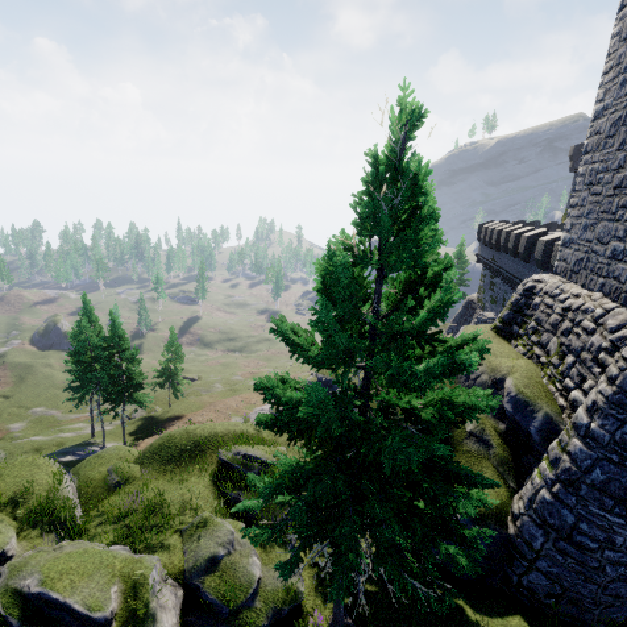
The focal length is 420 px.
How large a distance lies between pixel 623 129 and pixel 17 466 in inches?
999

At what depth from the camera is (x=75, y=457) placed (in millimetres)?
34382

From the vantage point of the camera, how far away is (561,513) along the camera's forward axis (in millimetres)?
11776

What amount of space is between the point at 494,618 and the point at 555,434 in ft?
18.7

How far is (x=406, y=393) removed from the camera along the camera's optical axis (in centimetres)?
918

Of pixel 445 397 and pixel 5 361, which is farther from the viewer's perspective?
pixel 5 361

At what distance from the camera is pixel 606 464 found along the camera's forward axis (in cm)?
1135

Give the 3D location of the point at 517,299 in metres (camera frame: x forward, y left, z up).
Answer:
(20.59, -9.38, 0.56)

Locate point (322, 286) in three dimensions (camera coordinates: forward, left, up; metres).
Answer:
(8.44, -0.13, 0.51)

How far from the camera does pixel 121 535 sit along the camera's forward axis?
41.4ft

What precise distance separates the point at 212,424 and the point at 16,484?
820 cm

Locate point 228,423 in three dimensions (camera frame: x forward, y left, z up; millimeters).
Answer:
(20446, 4308, -5530)

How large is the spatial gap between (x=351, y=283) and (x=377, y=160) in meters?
2.30

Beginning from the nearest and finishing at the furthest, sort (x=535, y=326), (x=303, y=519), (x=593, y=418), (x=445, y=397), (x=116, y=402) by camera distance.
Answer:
(x=303, y=519), (x=445, y=397), (x=593, y=418), (x=535, y=326), (x=116, y=402)

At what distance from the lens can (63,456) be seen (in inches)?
1347

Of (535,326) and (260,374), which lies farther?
(260,374)

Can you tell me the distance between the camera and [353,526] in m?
7.19

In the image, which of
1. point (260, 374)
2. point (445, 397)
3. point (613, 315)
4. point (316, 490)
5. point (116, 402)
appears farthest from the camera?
point (260, 374)

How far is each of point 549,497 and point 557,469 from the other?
81 centimetres

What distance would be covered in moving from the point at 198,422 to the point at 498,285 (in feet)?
108

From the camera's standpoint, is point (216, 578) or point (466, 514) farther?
point (216, 578)

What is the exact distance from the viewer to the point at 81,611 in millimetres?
8529

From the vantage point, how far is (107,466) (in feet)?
62.1
